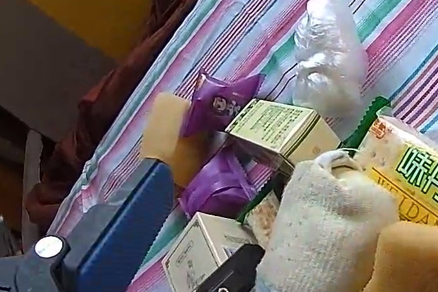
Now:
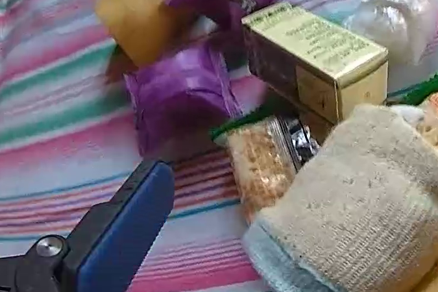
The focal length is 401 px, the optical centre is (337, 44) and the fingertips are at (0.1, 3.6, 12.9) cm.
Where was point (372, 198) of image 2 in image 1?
[302, 232]
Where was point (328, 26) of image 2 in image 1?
[278, 108]
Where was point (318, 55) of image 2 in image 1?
[269, 137]
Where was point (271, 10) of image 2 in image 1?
[243, 111]
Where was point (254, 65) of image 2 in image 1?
[252, 156]
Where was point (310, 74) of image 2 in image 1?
[270, 154]
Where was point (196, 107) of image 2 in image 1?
[226, 203]
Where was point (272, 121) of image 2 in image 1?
[271, 194]
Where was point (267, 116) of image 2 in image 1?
[268, 191]
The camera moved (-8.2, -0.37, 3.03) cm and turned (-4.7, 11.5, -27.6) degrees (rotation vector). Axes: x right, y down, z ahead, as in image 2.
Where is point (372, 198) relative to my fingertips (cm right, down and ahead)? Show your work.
Match in image 1: (302, 232)
Lens distortion: large, but it has little effect on this depth
Corrected for the turn = (302, 232) rotated by (4.7, -11.5, 27.6) degrees = (145, 147)
Disparity in x = 145 - 372 = -227 px
Pixels from centre = 145 - 337 = -192 px
Depth = (focal length × move right - pixels from centre × move ahead) / disparity = (401 × (-8.2) - (-192) × 3.03) / (-227) = (-3288.2 - (-581.76)) / (-227) = -2706.44 / (-227) = 11.9 cm
Right of the camera ≈ 1.1 cm
Down from the camera ≈ 4.9 cm
Offset = (right, down, depth) - fingertips = (1.1, 4.9, 11.9) - (0.1, 3.6, 12.9) = (1.0, 1.3, -1.0) cm
Between the fingers? yes
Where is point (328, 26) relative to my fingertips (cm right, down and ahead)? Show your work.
Match in image 1: (278, 108)
Lens distortion: small
Corrected for the turn = (278, 108) rotated by (4.7, -11.5, 27.6) degrees = (179, 23)
Disparity in x = 179 - 328 = -149 px
Pixels from centre = 179 - 337 = -158 px
Depth = (focal length × move right - pixels from centre × move ahead) / disparity = (401 × (-8.2) - (-158) × 3.03) / (-149) = (-3288.2 - (-478.74)) / (-149) = -2809.46 / (-149) = 18.9 cm
Right of the camera = (x - centre x) × depth / focal length = (328 - 337) × 18.9 / 401 = -0.4 cm
Down from the camera = (y - centre y) × depth / focal length = (26 - 44) × 18.9 / 401 = -0.8 cm
Offset = (right, down, depth) - fingertips = (-0.4, -0.8, 18.9) - (0.1, 3.6, 12.9) = (-0.5, -4.4, 6.0) cm
Between the fingers? no
